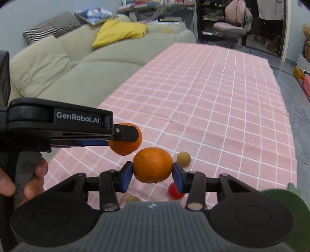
Camera-wise, the beige sofa at 77,64 or the round tan fruit at 183,159, which is closer?
round tan fruit
Camera-wise, the spot at pixel 131,114 or the spot at pixel 188,32, which is closer?
spot at pixel 131,114
Camera-wise, the spot at pixel 98,11 or the spot at pixel 175,171, which is closer?
spot at pixel 175,171
Camera-wise, the spot at pixel 259,56 or the spot at pixel 163,89, which is closer?
spot at pixel 163,89
What's the distance from my viewpoint to the spot at pixel 244,104? Answer in cm. Round it.
36
